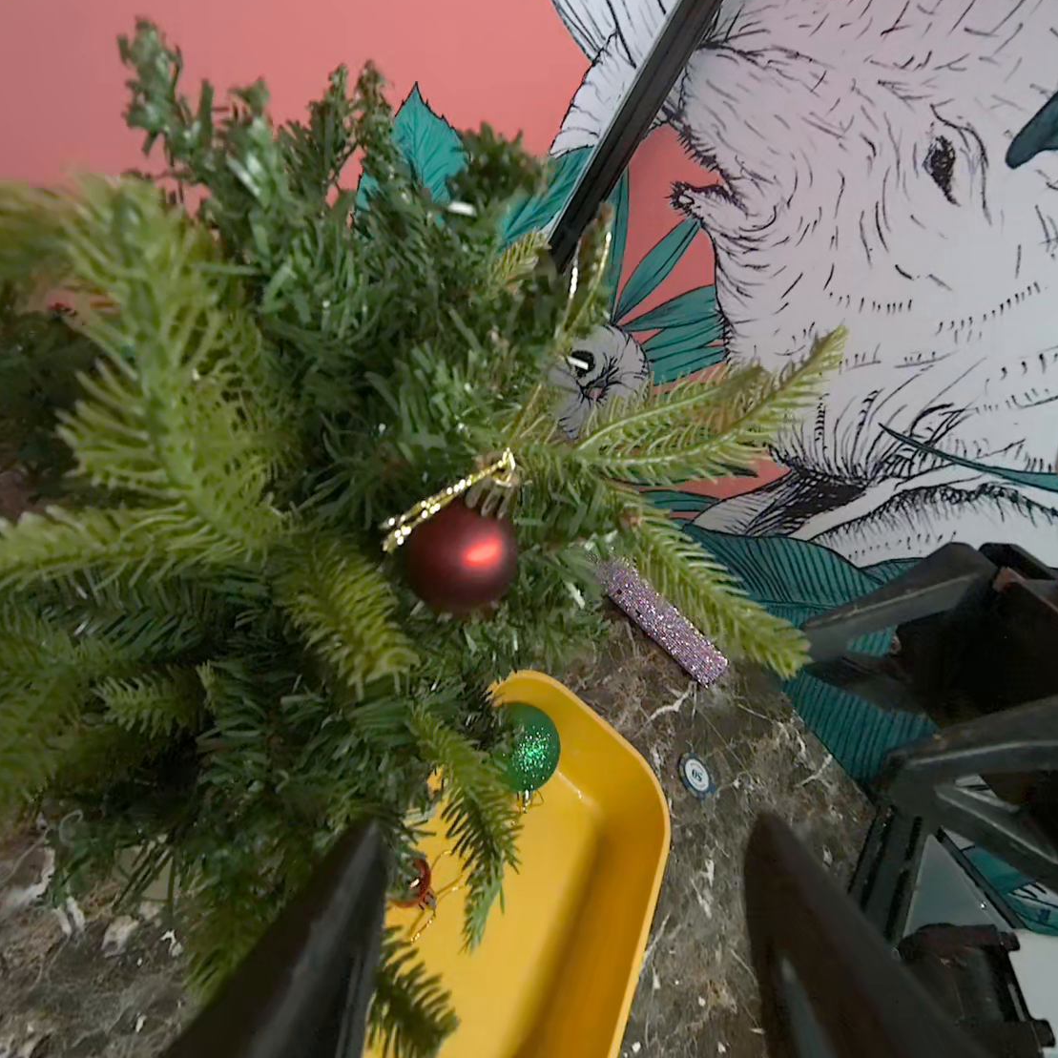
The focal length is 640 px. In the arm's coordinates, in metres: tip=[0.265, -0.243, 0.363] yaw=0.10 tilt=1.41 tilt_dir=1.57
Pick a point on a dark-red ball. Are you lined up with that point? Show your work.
Dark-red ball: at (460, 550)
Spot straight below the gripper: (401, 986)
Gap right in the picture ≈ -0.020 m (as if seen from straight overhead; perspective puts the point's pixel right of the landing spot)
Gap up in the picture ≈ 0.058 m
Picture right, in the arm's axes = (cos(yaw), sin(yaw)) = (cos(0.10), sin(0.10)) = (0.995, 0.100)
Picture up, in the arm's axes = (-sin(yaw), cos(yaw)) = (-0.100, 0.995)
Move = gap right · picture right + gap up · picture up = -0.020 · (0.995, 0.100) + 0.058 · (-0.100, 0.995) = (-0.026, 0.056) m
Target = tip + move = (0.265, -0.243) + (-0.026, 0.056) = (0.239, -0.187) m
Distance to move = √((-0.026)² + 0.056²) = 0.062 m
Lined up (within 0.02 m)? 0.062 ≥ 0.02, so no
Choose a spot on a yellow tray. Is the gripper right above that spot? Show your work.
Yellow tray: at (543, 987)
Spot straight below the gripper: (401, 986)
Gap right in the picture ≈ 0.180 m
Gap up in the picture ≈ 0.091 m
Picture right, in the arm's axes = (cos(yaw), sin(yaw)) = (cos(0.10), sin(0.10)) = (0.995, 0.100)
Picture up, in the arm's axes = (-sin(yaw), cos(yaw)) = (-0.100, 0.995)
Move = gap right · picture right + gap up · picture up = 0.180 · (0.995, 0.100) + 0.091 · (-0.100, 0.995) = (0.170, 0.109) m
Target = tip + move = (0.265, -0.243) + (0.170, 0.109) = (0.435, -0.134) m
Distance to move = √(0.170² + 0.109²) = 0.202 m
Lined up (within 0.02 m)? 0.202 ≥ 0.02, so no
